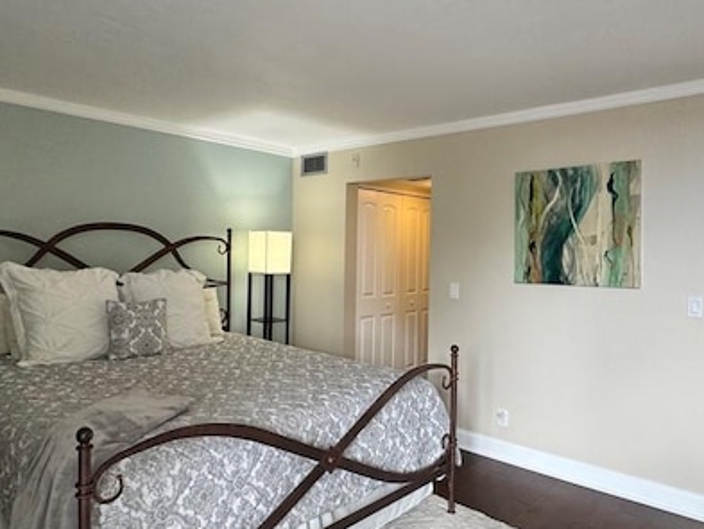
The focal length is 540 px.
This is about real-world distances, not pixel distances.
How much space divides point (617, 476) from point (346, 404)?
2051mm

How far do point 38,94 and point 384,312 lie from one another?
11.3 feet

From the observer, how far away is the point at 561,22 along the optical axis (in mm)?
2386

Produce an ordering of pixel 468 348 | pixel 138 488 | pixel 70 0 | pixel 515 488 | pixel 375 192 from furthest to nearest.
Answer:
pixel 375 192 > pixel 468 348 > pixel 515 488 > pixel 70 0 > pixel 138 488

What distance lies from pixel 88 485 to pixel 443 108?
314 cm

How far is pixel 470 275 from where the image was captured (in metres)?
4.14

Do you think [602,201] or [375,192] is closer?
[602,201]

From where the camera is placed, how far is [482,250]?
4.06 m

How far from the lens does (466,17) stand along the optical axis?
232cm

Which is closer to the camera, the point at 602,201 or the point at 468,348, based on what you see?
the point at 602,201

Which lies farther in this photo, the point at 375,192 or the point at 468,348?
the point at 375,192

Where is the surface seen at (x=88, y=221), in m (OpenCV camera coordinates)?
(-1.91, -0.31, 3.82)

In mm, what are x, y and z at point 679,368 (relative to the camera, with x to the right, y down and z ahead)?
(1915, 606, 3259)

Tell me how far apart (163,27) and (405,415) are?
86.3 inches

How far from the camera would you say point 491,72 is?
3029mm

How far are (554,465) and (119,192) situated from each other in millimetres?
3657

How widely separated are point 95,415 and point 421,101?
2719 mm

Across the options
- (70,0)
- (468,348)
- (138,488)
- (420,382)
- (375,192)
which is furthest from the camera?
(375,192)

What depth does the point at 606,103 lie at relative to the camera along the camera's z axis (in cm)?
347

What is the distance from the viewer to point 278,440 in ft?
6.81

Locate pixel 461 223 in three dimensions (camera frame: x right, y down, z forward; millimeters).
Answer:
(831, -319, 4180)

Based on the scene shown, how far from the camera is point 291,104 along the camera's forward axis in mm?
3702

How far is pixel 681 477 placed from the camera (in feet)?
10.6
